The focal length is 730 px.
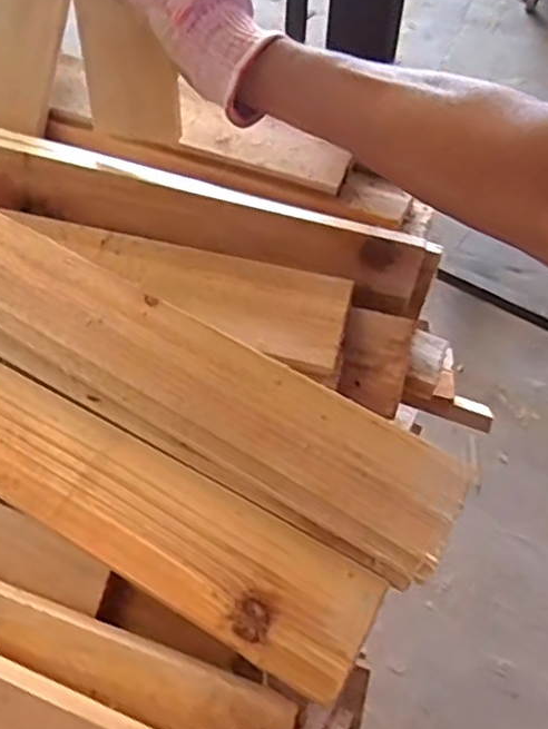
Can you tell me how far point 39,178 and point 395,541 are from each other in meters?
0.379

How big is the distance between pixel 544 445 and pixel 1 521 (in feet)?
6.030

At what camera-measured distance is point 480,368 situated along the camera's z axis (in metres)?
2.193

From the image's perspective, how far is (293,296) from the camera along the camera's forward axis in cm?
52.5

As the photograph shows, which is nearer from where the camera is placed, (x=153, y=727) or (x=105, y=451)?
(x=153, y=727)

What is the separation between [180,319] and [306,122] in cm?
15.2

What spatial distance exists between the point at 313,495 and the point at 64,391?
0.178 meters

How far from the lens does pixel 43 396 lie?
1.579 ft

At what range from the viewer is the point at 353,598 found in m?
0.428

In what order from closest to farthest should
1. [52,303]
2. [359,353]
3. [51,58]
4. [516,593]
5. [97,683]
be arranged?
[97,683] < [52,303] < [359,353] < [51,58] < [516,593]

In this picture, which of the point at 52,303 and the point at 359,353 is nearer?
the point at 52,303

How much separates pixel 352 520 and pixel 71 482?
0.560 ft

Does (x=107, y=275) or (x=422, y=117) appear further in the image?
(x=107, y=275)

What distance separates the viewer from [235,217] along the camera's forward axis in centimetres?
55.3

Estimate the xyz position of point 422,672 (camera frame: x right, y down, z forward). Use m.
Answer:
(0.322, 0.670, 1.744)

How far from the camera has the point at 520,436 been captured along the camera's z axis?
2.076 meters

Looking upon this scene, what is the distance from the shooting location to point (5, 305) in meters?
0.484

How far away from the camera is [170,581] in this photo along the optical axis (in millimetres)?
429

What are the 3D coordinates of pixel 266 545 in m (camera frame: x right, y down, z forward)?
(-0.005, 0.103, 0.440)

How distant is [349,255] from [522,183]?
0.670 feet

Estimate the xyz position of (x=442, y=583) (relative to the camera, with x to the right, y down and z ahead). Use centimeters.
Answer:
(39.5, 51.1, 185.5)

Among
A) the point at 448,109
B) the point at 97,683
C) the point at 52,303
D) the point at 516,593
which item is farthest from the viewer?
the point at 516,593

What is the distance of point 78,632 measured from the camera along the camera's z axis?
0.429 m
